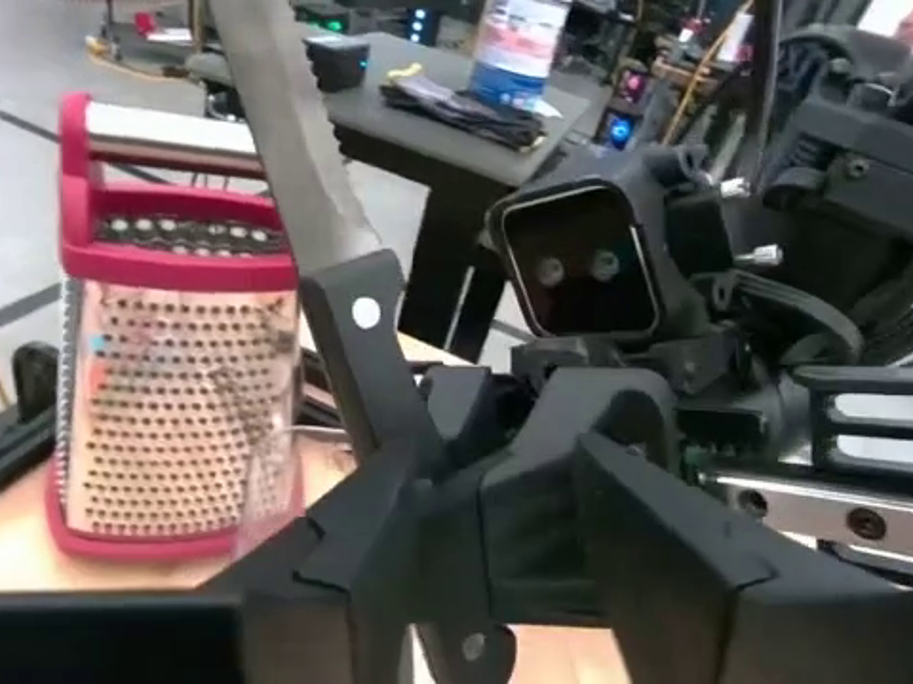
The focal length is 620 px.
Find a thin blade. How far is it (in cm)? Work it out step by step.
Location: (333, 236)
Endpoints: (256, 138), (326, 113)
Apparent size = sqrt((326 - 256)^2 + (138 - 113)^2) = 74 px
True size: about 1.4 cm
Distance from the camera = focal length * true size / apparent size = 620 * 1.4 / 74 = 11.7 cm
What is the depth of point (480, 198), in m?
0.730
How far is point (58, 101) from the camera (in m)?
3.241
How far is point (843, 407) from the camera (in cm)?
13.4
